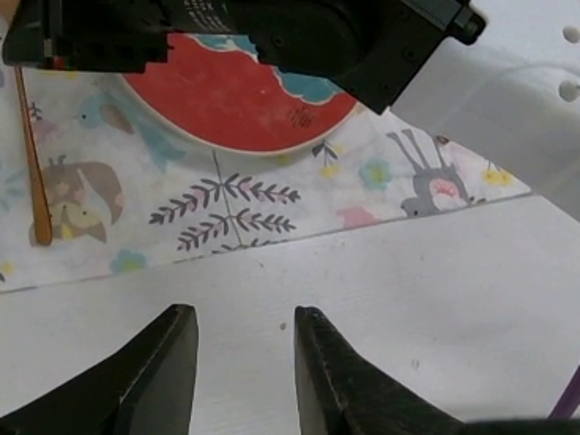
Which sits further from the lens, the spot at column 133, row 314 or the spot at column 451, row 375?
=> The spot at column 451, row 375.
How much farther from the viewer is the spot at column 63, row 200 than the spot at column 394, row 66? Give it in centimetres. A rough figure will do.
=> Approximately 18 cm.
I want the one farther from the camera, the spot at column 147, row 287 or the spot at column 473, row 309.
=> The spot at column 473, row 309.
How much distance separates the camera from the spot at column 106, row 114? Give it in centimetres. A rough figure will do.
=> Approximately 43 cm.
Measure how far the spot at column 394, row 66 and the spot at column 451, row 375 are from each other. Give it in centimetres. A rough figure will do.
=> Approximately 31 cm.
